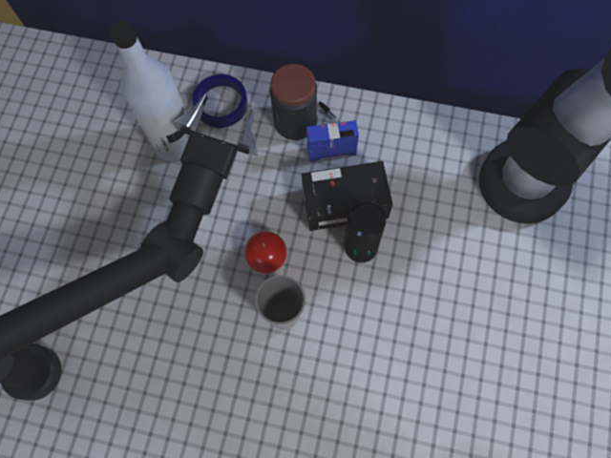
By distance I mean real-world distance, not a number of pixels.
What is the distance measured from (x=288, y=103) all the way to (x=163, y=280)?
343mm

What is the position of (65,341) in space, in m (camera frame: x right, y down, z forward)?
(-0.374, 0.175, 0.925)

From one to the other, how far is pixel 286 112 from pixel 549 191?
0.43 metres

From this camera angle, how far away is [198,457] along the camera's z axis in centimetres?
86.4

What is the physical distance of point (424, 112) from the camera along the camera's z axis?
1048 mm

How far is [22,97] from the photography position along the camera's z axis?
1074mm

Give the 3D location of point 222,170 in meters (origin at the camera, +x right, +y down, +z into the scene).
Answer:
(-0.122, -0.087, 0.879)

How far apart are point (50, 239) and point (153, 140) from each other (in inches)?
9.45

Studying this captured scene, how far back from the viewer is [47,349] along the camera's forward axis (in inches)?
35.03

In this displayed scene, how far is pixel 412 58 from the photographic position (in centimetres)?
137.6

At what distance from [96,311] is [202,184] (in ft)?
0.91

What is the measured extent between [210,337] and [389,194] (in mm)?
354

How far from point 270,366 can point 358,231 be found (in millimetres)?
252

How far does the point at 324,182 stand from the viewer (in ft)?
3.07

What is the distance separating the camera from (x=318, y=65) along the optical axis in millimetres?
1485

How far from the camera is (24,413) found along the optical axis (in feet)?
2.92

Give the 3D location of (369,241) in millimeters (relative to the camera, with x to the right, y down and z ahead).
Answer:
(92, 18, 854)

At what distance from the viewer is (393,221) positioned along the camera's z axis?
0.98 m
